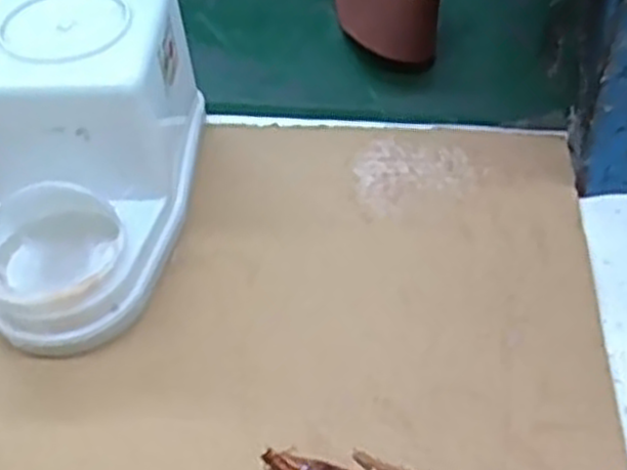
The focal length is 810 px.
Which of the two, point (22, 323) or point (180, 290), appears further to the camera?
point (180, 290)

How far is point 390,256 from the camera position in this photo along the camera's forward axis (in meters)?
0.436

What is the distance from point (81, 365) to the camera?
1.322 ft

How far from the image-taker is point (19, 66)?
397 mm

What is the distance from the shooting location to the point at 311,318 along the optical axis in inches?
16.29

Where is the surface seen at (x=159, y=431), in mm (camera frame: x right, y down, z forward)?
(-70, 89, 377)

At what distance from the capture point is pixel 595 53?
1.307ft

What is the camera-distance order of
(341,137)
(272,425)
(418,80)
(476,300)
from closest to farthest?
(272,425), (476,300), (341,137), (418,80)

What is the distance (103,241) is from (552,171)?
25.7 cm

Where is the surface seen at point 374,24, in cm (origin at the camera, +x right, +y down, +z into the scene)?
(4.3, -14.9, 56.2)

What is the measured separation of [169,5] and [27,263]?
0.513 feet

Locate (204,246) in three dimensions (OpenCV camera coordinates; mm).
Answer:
(-60, 6, 449)

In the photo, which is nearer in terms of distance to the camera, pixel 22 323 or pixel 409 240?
pixel 22 323

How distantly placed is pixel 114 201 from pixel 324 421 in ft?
0.515

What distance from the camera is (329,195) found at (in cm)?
46.9

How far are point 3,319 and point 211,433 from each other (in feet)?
0.380

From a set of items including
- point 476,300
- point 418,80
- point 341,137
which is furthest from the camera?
point 418,80

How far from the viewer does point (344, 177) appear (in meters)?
0.478

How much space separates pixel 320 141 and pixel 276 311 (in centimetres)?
13.0

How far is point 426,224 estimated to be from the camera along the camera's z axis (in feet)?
1.474

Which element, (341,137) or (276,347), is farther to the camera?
(341,137)

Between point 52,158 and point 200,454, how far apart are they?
16.3 cm

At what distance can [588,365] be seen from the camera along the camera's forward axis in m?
0.390
